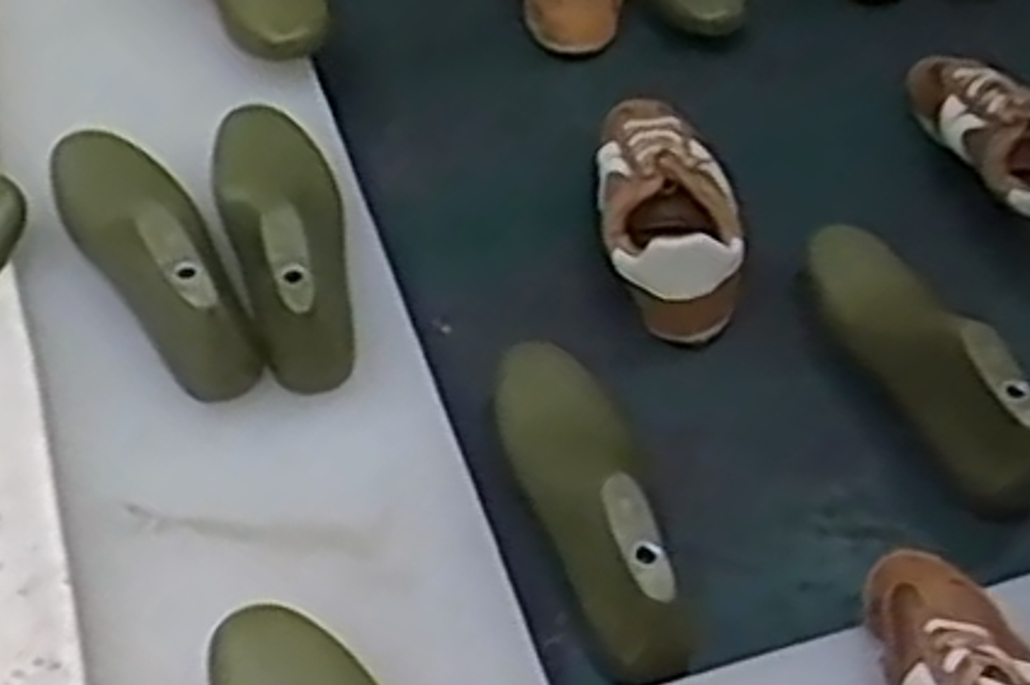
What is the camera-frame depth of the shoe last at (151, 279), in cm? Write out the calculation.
Opposite edges: (69, 134), (254, 385)
Physical size across the line of sight ~ 19.6 cm
Size in pixels = sqrt((254 - 69)**2 + (385 - 134)**2) = 312 px
Focal length ~ 1380 px
Depth = focal length * physical size / size in pixels = 1380 * 19.6 / 312 = 86.7 cm
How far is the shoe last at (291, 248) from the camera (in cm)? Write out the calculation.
Opposite edges: (246, 106), (338, 387)
Physical size across the line of sight ~ 18.9 cm
Size in pixels = sqrt((338 - 246)**2 + (387 - 106)**2) = 296 px
Depth = focal length * physical size / size in pixels = 1380 * 18.9 / 296 = 88.1 cm
